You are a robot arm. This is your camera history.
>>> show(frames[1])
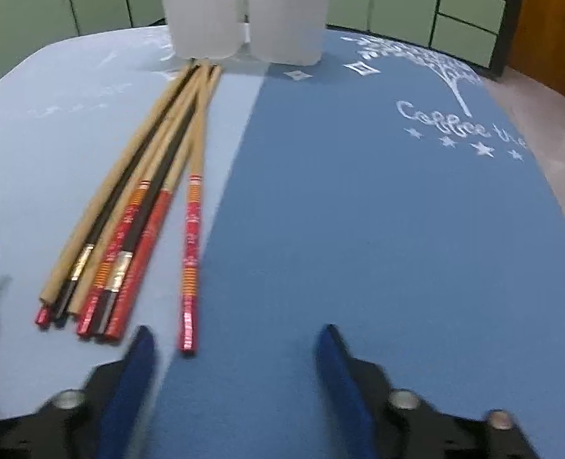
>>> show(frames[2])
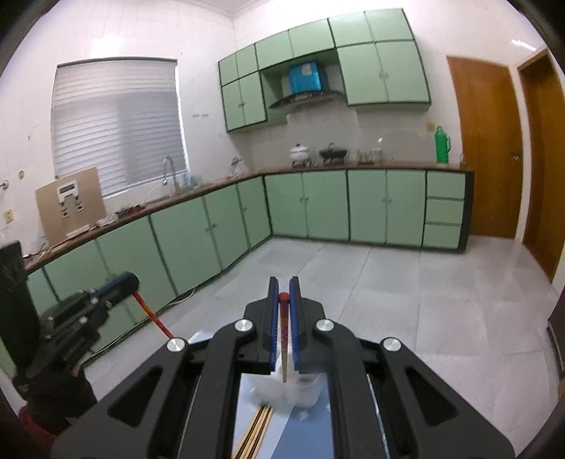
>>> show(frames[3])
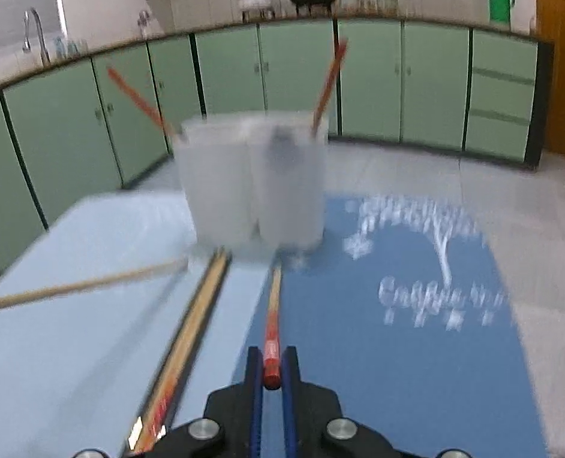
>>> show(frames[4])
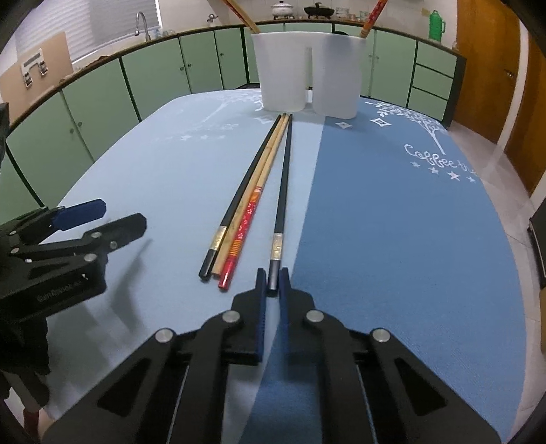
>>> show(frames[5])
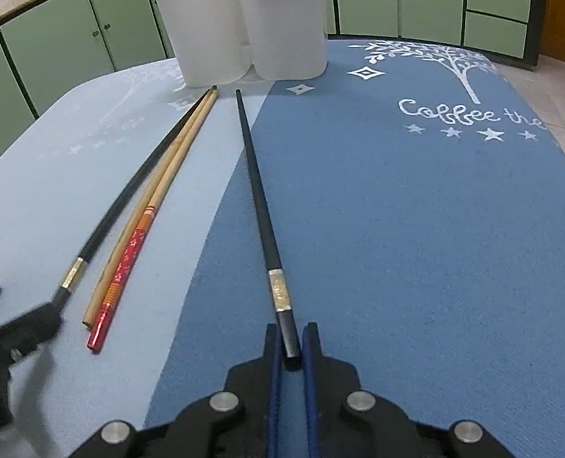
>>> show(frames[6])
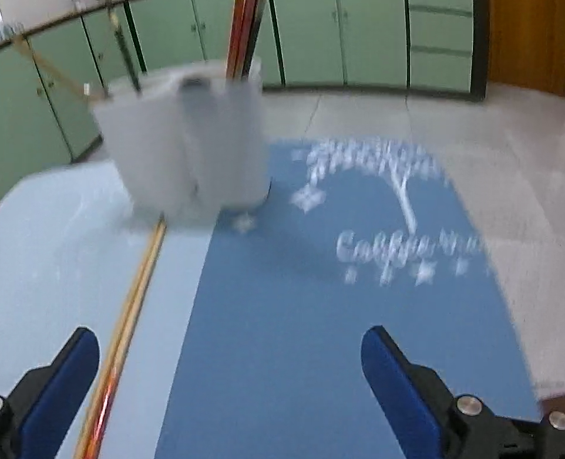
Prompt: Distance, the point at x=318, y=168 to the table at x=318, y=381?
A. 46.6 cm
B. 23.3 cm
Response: B

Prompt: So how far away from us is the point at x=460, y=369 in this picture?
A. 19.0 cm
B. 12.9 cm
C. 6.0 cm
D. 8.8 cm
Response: A

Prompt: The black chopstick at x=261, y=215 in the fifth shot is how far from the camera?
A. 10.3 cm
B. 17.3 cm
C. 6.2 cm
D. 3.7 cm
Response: B

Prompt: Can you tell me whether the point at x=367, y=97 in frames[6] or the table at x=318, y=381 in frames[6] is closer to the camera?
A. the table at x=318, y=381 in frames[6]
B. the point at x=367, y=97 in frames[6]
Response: A

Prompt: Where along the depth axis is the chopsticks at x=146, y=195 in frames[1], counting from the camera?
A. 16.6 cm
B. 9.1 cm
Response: A

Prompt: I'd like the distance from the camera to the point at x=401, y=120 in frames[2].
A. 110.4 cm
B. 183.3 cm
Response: B

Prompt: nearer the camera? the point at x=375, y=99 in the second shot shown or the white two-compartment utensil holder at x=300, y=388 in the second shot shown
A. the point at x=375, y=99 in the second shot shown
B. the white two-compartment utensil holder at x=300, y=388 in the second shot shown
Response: B

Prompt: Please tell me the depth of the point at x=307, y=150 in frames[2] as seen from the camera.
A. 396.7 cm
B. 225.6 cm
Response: B

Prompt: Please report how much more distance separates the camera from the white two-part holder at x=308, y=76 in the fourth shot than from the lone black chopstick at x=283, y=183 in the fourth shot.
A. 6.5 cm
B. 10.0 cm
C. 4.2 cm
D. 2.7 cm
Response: A

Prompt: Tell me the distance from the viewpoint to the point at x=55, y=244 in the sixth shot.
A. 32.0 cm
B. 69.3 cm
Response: A

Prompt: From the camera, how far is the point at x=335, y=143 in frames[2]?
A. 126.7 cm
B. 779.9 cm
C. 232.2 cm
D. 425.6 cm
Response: C

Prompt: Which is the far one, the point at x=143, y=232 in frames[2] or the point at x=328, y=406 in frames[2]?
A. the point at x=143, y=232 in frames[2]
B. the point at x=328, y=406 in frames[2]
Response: A

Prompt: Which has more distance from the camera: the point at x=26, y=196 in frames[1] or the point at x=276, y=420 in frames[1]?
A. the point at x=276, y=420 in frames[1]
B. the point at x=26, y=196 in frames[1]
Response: B

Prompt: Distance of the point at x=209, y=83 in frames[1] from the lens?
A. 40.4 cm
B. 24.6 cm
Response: B

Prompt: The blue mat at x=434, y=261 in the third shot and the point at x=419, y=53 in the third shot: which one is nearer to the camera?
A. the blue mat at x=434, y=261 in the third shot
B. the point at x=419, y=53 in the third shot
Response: A

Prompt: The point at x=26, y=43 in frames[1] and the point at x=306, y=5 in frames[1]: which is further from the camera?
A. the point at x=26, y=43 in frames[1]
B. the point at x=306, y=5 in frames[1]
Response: A

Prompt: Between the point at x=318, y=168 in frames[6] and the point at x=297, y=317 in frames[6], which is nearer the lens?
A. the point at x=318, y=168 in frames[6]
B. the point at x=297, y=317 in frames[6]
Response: B

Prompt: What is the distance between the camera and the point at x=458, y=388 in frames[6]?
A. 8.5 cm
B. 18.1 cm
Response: B

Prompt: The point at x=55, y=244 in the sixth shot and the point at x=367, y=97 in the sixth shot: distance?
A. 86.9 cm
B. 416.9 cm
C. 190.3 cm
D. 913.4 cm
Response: C

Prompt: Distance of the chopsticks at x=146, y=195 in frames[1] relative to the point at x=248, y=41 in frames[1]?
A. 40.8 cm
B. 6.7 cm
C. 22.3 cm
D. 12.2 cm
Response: C

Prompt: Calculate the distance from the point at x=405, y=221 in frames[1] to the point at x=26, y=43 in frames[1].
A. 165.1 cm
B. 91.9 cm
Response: A

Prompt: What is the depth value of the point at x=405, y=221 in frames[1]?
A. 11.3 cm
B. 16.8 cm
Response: B

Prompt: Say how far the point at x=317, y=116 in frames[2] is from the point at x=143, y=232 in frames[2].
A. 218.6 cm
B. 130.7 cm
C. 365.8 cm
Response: A

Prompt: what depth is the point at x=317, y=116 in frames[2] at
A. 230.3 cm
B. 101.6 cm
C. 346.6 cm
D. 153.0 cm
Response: A

